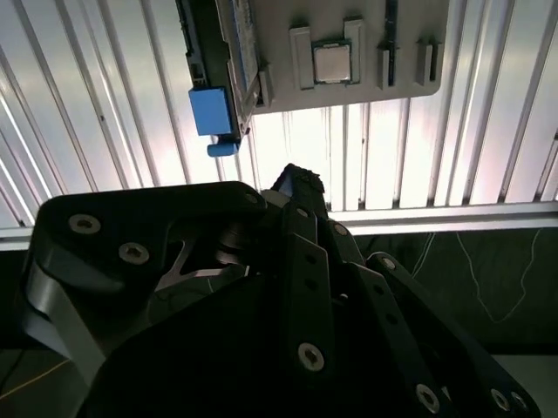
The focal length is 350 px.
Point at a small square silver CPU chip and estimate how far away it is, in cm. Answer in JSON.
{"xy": [332, 58], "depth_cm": 31.1}
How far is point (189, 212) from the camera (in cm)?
9.3
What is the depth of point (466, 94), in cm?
33.9
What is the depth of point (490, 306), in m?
1.61
